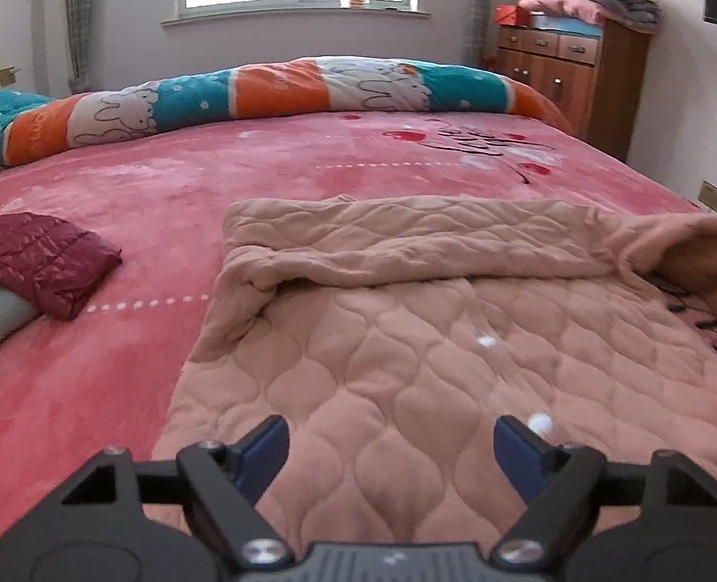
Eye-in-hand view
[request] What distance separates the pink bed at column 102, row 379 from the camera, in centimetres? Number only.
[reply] 29.3
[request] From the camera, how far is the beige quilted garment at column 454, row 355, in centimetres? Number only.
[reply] 26.9
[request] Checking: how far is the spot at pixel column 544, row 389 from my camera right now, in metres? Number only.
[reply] 0.252
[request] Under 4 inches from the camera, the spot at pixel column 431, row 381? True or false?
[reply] False.
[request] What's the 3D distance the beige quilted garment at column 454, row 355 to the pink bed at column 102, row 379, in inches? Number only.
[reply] 10.3
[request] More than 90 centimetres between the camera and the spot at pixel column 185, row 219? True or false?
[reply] False.
